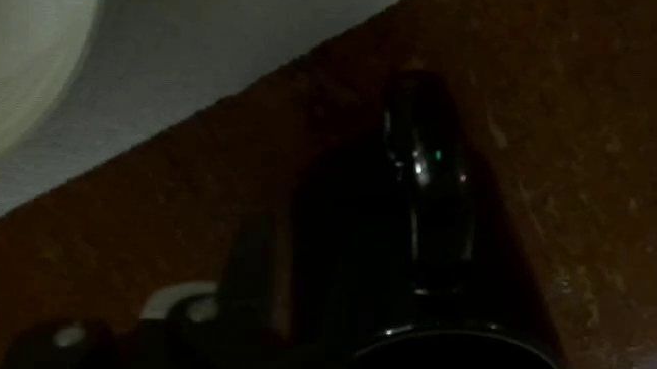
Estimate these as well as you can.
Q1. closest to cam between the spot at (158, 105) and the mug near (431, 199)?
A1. mug near (431, 199)

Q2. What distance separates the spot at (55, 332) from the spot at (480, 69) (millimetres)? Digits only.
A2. 178

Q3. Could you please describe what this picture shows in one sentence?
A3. A dimly lit close-up from above shows a shiny black mug with its handle on a worn reddish-brown surface, with dark gripper parts at the lower left and a pale round object on a grey area in the upper left corner.

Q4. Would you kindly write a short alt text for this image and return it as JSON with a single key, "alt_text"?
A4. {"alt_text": "Dark overhead view of a glossy black mug on a scuffed reddish-brown surface, beside a grey area with part of a pale round object."}

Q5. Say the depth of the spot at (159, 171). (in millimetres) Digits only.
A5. 270

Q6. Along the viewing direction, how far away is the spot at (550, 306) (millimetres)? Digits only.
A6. 319

